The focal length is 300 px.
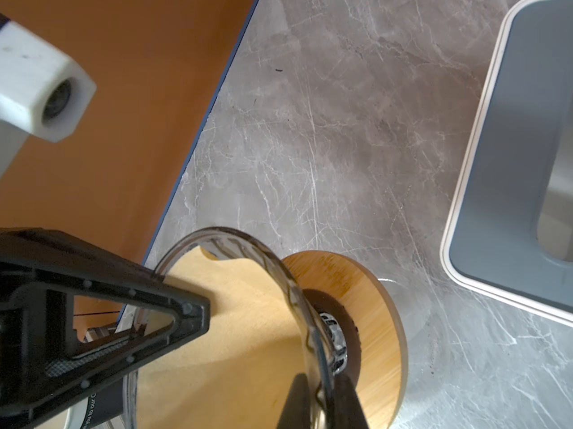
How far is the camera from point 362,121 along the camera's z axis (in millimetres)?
299

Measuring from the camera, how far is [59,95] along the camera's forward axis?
13.3 centimetres

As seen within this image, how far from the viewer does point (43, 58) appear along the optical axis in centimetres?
12.3

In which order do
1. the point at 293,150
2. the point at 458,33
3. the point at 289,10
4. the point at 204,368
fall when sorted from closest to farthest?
the point at 204,368 < the point at 458,33 < the point at 293,150 < the point at 289,10

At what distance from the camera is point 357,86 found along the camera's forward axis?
1.015 ft

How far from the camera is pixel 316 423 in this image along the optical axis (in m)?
0.08

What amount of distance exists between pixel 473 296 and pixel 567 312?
0.253 feet

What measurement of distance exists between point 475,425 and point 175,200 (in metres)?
0.43

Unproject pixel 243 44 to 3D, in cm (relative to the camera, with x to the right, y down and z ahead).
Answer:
(-5.6, -22.3, 43.4)

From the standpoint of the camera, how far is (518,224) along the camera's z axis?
0.520ft

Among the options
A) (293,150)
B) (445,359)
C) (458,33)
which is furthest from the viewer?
(293,150)

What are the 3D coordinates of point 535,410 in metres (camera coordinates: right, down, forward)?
(0.169, 0.125, 0.182)

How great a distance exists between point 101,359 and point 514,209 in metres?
0.22

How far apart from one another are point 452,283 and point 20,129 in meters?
0.27

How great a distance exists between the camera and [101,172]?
0.47 meters

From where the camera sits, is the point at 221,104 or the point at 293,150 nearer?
the point at 293,150

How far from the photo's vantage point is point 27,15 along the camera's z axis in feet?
1.18

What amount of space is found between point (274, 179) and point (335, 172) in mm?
80

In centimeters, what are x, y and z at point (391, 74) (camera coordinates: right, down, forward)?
(10.5, -13.0, 28.7)

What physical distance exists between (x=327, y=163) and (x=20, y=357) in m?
0.26

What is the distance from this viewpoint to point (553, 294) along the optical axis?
144 millimetres

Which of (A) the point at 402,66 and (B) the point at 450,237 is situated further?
(A) the point at 402,66

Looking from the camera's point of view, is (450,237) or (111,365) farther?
(450,237)
